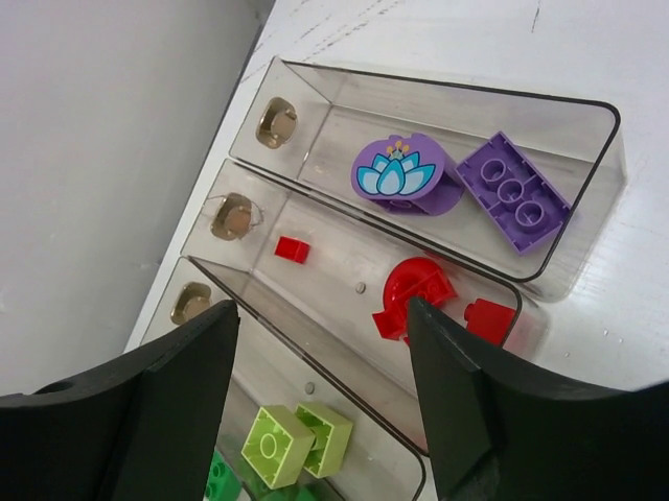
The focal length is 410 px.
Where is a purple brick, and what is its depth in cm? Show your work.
Location: (526, 208)
Endpoints: (488, 214), (539, 173)
Apparent size = sqrt((539 - 488)^2 + (214 - 173)^2) = 65 px
True size: about 3.1 cm
Distance from the camera = focal length * true size / apparent size = 410 * 3.1 / 65 = 19.6 cm
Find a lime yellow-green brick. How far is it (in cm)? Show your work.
Location: (330, 428)
Endpoints: (321, 404), (333, 472)
Apparent size = sqrt((333 - 321)^2 + (472 - 404)^2) = 69 px
True size: about 4.0 cm
Distance from the camera = focal length * true size / apparent size = 410 * 4.0 / 69 = 23.8 cm
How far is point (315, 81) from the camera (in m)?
0.302
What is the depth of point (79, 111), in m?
0.428
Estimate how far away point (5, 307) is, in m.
0.437
